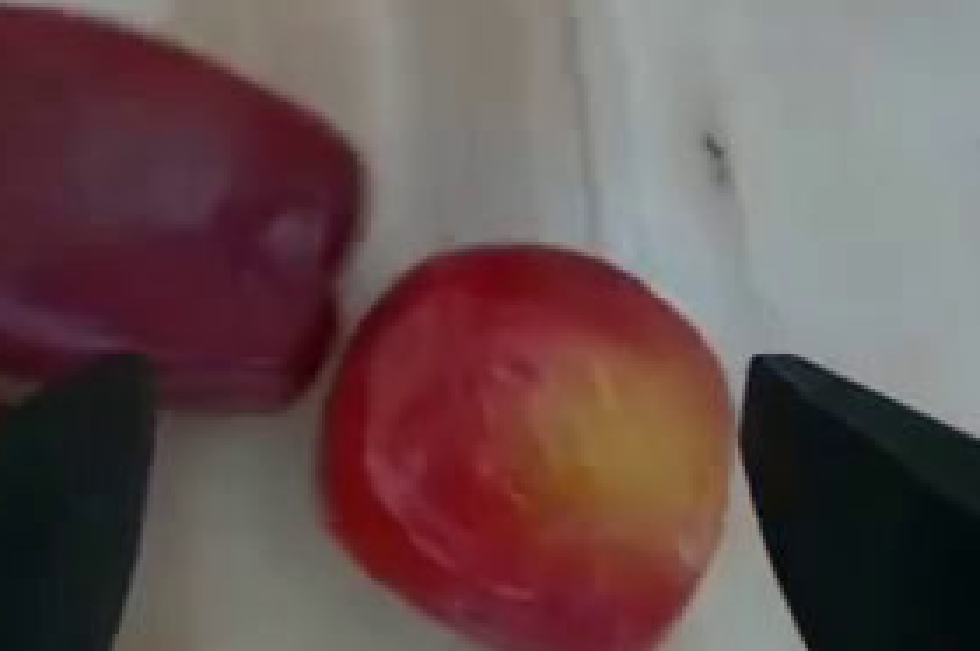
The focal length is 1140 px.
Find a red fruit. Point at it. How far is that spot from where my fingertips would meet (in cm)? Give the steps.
Where the fingertips would meet: pixel (455, 399), depth ≈ 10.9 cm
Red fruit: pixel (526, 456), depth ≈ 14.6 cm
Ahead = object depth - fingertip depth = 14.6 - 10.9 = 3.7 cm
Right of the fingertips ≈ 1.3 cm
Down from the fingertips ≈ 1.4 cm
Straight-line distance = √(ahead² + right² + down²) = √(3.7² + 1.3² + 1.4²) = 4.2 cm
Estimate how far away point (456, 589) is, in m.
0.149
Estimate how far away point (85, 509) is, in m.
0.087
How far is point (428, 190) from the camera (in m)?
0.212
